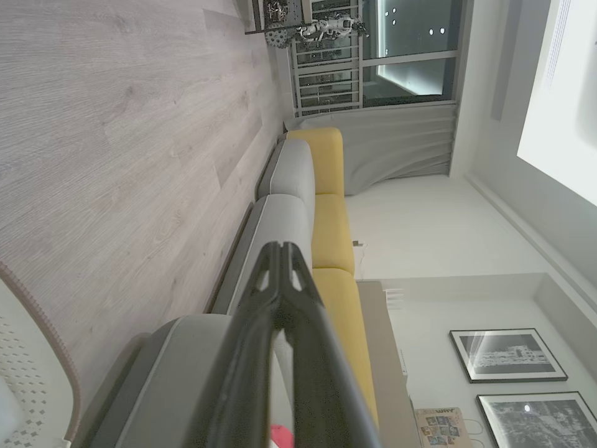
* **far object the spot at pixel x=472, y=207 vs the spot at pixel x=459, y=348:** the spot at pixel x=472, y=207
* **camera-to-spot at pixel x=432, y=340 distance:** 230 cm
* **Euclidean distance the spot at pixel x=529, y=126 to the spot at pixel x=27, y=315:** 374 cm
* **camera depth of the spot at pixel x=27, y=315:** 34 cm
* **more distant: the spot at pixel x=69, y=27 or the spot at pixel x=529, y=126:** the spot at pixel x=529, y=126
* **the spot at pixel x=472, y=207 to the spot at pixel x=69, y=27 straight line:** 361 cm
* **measured depth of the spot at pixel x=244, y=43:** 195 cm
* **distance between the spot at pixel x=244, y=43 and the spot at pixel x=459, y=348:** 260 cm
